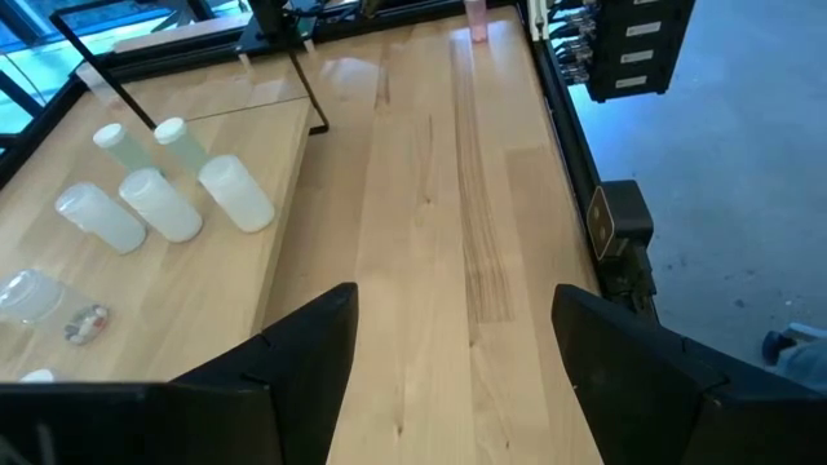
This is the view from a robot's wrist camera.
Q: Please say distance from gripper finger tip until the bottle @ 228,181.
A: 26.5 cm
